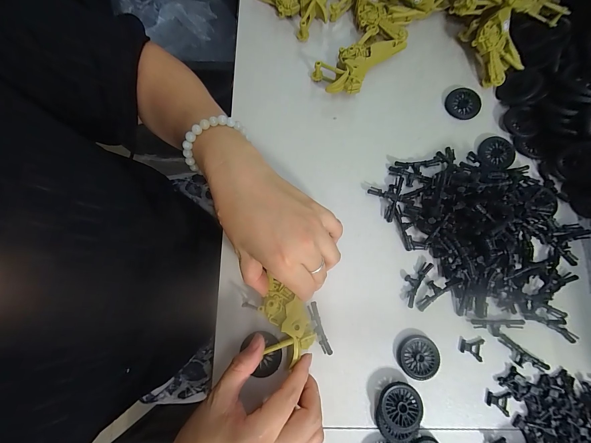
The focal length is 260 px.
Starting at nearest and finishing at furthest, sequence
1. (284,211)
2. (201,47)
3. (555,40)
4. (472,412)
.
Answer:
(284,211), (472,412), (555,40), (201,47)

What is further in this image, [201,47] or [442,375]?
[201,47]

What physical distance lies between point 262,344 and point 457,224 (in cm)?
21.3

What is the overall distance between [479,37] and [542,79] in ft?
0.268

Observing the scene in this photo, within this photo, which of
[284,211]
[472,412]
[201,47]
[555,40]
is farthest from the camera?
[201,47]

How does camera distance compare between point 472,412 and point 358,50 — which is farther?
point 358,50

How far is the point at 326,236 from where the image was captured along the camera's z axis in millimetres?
209

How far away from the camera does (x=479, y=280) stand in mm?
259

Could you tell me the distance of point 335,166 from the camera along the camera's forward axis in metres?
0.287

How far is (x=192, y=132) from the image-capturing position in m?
0.204

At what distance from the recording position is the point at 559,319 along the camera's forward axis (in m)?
0.252

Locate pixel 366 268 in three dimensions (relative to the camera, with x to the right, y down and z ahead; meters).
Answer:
(0.073, 0.048, 0.269)

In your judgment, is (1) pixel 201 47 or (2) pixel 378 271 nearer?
(2) pixel 378 271

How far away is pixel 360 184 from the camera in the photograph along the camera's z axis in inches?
11.25

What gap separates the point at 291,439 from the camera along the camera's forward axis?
0.621ft

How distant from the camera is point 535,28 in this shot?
31.0 centimetres

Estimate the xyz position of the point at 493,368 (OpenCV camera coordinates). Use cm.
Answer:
(18.8, 14.0, 25.0)

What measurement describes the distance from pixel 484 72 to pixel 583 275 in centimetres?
24.7

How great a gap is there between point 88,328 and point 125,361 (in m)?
0.053

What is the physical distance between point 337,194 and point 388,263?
3.45 inches

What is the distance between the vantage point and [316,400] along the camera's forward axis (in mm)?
211

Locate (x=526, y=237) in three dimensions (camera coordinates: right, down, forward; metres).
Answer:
(0.230, 0.016, 0.261)

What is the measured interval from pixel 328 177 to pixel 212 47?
1.625 feet
